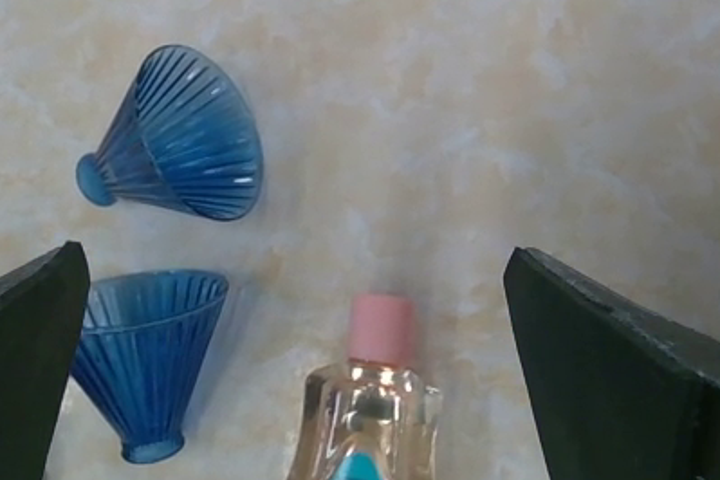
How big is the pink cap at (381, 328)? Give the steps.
True size ≈ 3.1 cm
Opposite edges: (379, 362), (385, 294)
Size in pixels = √((385 - 379)² + (362 - 294)²) = 68 px
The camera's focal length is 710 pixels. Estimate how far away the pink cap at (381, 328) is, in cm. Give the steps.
Distance = focal length · true size / size in pixels = 710 · 3.1 / 68 = 32.4 cm
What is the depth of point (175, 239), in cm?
39.6
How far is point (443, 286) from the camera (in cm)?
36.3
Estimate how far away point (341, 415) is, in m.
0.311
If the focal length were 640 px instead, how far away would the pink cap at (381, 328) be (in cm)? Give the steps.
Distance = focal length · true size / size in pixels = 640 · 3.1 / 68 = 29.2 cm
